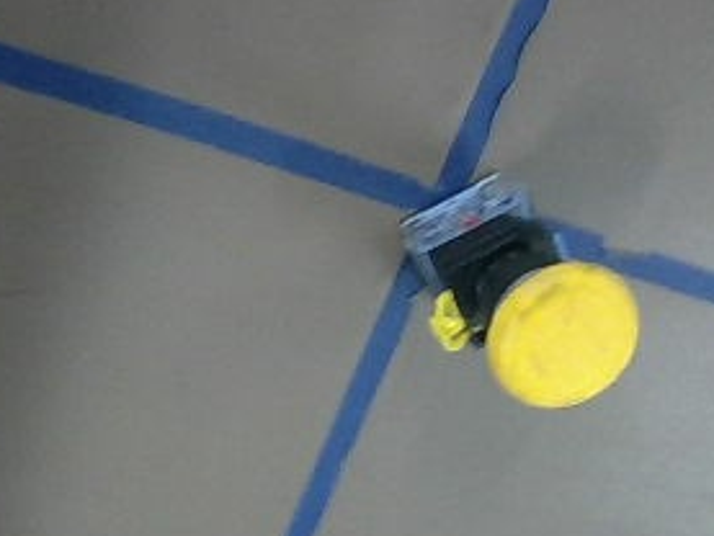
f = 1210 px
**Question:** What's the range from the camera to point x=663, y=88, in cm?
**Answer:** About 36 centimetres

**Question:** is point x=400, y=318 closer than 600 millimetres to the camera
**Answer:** Yes

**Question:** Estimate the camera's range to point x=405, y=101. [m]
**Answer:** About 0.34 metres

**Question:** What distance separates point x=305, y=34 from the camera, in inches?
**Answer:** About 13 inches

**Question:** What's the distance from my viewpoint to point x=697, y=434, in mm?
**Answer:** About 413 millimetres

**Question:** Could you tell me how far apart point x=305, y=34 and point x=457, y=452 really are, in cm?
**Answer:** About 15 centimetres

